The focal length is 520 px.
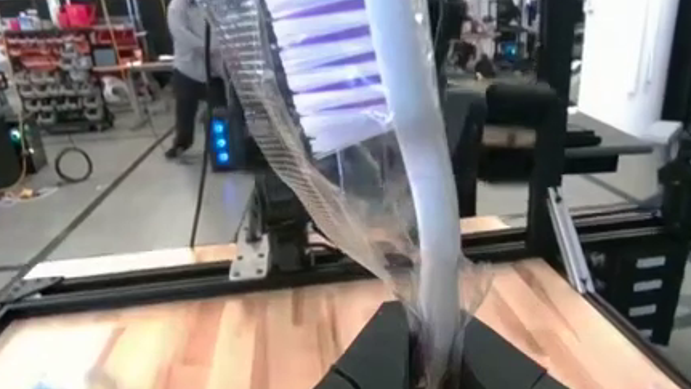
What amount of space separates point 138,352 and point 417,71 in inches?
23.01

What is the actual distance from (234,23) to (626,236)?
76.1cm

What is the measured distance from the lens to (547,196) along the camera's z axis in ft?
2.267

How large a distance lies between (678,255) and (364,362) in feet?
2.717

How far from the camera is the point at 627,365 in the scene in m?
0.492

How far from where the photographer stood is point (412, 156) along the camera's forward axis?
0.089 metres

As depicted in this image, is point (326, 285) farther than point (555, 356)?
Yes

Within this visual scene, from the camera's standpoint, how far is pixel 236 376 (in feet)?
1.722

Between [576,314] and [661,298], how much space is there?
26.7 cm

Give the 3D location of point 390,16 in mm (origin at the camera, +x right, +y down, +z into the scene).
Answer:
(7, -28, 85)

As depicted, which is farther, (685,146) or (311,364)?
(685,146)

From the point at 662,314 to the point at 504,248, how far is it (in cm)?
28.3

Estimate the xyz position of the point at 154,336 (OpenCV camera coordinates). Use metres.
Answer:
(-0.222, 0.167, 0.606)

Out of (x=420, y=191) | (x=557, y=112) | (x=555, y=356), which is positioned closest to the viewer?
(x=420, y=191)

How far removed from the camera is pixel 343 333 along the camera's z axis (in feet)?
1.908

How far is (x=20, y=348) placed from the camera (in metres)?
0.605

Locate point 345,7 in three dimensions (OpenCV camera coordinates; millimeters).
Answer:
(0, -32, 92)

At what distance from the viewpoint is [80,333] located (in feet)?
2.057

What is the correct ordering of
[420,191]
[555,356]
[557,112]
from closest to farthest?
[420,191] → [555,356] → [557,112]

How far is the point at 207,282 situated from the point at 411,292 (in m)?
0.632

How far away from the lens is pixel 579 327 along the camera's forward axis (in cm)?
56.1

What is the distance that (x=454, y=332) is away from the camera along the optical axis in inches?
3.45

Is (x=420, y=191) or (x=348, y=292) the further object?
(x=348, y=292)
